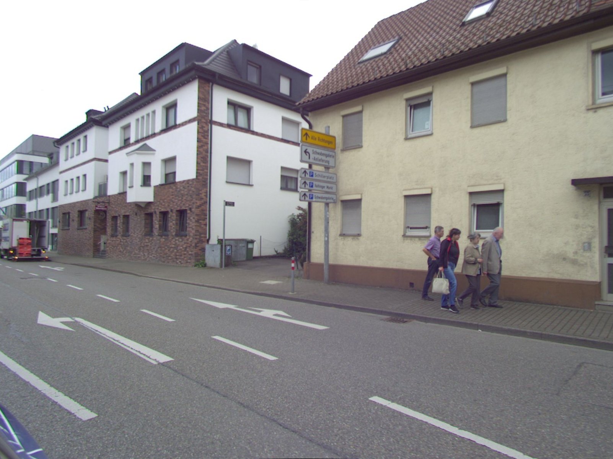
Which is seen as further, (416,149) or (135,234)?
(135,234)

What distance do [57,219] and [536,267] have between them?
144 ft

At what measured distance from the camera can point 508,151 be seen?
903cm

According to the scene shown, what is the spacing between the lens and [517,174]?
8902 mm

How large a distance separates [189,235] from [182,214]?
5.83 ft

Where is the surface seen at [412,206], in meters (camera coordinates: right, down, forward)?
(2.97, -0.63, 10.73)

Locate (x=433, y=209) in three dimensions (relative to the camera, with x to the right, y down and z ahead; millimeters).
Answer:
(3401, -528, 10213)

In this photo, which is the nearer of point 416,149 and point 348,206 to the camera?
point 416,149

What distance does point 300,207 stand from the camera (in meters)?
21.7

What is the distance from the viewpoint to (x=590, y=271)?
7.91 meters

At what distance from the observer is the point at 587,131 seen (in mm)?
7992

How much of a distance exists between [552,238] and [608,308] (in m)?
1.67

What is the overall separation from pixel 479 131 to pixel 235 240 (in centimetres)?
1225

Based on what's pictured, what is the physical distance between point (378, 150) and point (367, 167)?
1.98 ft

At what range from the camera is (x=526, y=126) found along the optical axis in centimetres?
880

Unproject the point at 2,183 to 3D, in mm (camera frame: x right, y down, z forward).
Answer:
(-58643, -8715, 73610)

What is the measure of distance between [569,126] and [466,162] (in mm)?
2213

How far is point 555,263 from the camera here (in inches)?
328

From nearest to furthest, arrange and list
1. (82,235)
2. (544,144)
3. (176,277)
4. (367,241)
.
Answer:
(544,144)
(367,241)
(176,277)
(82,235)

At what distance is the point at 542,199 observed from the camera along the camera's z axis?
8507mm

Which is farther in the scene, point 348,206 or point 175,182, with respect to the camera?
point 175,182

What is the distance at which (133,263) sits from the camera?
69.3ft

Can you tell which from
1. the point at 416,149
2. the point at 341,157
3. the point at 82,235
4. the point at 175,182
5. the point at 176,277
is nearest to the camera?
the point at 416,149
